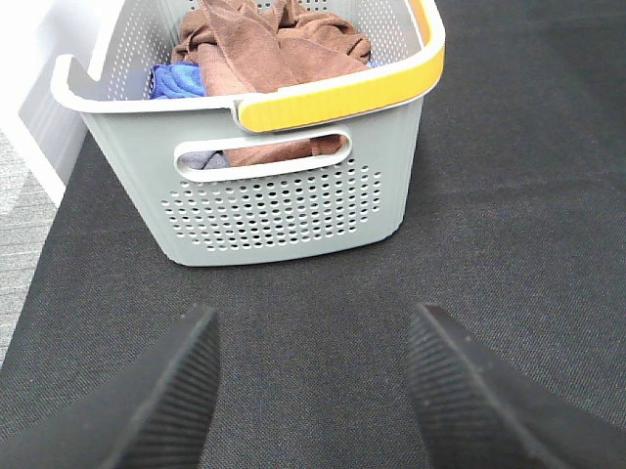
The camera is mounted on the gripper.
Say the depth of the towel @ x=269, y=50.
50.6 cm

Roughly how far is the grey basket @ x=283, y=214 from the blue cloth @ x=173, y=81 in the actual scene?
21.8 cm

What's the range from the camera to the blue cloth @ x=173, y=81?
50.3 cm

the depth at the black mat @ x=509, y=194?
47.7 cm

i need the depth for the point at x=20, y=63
55.1 cm

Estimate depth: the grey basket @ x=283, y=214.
38.4 cm

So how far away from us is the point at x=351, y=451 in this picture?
33.5 cm

